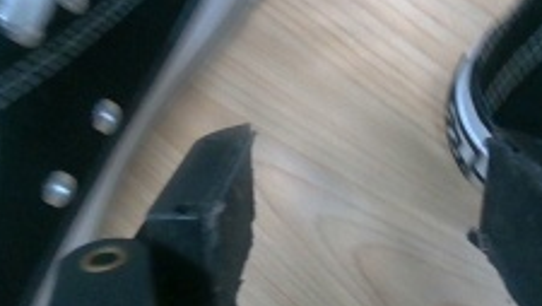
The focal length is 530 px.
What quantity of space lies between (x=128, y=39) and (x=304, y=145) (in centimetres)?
6.5

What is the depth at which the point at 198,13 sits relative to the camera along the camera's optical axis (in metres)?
0.180

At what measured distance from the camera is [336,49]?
189 mm

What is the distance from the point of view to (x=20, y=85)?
5.88 inches

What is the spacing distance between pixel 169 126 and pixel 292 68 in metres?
0.048

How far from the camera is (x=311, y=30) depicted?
193 millimetres

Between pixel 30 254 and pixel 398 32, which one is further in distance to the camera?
pixel 398 32

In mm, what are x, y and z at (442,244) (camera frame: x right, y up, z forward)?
(54, -29, 160)

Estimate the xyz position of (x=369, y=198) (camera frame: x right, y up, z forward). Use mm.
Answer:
(32, -15, 168)

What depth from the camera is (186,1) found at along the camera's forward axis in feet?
0.579

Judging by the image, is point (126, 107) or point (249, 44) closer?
point (126, 107)

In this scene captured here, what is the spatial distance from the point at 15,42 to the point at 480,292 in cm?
15.2

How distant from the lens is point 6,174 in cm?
14.8

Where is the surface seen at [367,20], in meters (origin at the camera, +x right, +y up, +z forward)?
(0.036, 0.050, 0.193)

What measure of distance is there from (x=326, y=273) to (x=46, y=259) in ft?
0.262

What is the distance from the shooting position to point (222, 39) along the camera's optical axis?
195mm

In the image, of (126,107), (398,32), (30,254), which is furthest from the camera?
(398,32)

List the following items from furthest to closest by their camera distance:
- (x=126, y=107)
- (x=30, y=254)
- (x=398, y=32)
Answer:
(x=398, y=32)
(x=126, y=107)
(x=30, y=254)

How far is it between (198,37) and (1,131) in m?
0.068

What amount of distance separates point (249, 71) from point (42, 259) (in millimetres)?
89

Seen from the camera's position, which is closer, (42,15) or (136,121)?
(42,15)

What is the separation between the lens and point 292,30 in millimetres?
194

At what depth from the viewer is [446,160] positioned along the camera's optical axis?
0.170 metres
